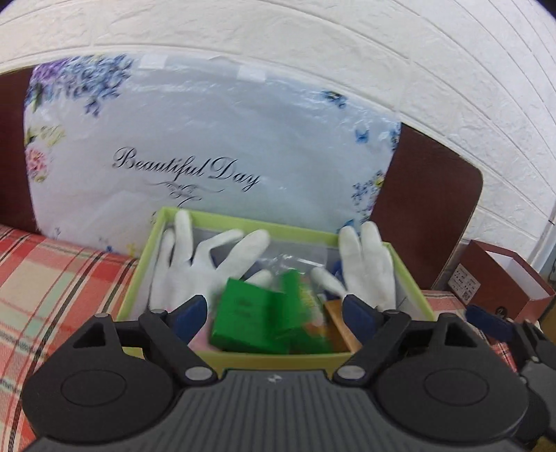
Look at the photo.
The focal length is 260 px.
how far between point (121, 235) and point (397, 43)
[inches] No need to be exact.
approx. 17 in
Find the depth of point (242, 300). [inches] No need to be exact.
approx. 8 in
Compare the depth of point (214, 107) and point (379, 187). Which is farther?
point (379, 187)
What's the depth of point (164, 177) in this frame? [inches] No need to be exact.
approx. 11 in
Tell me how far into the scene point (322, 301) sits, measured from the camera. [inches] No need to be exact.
approx. 10 in
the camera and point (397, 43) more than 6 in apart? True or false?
true
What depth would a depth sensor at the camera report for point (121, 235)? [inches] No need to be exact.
approx. 12 in
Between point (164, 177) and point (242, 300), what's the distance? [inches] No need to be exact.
approx. 7 in
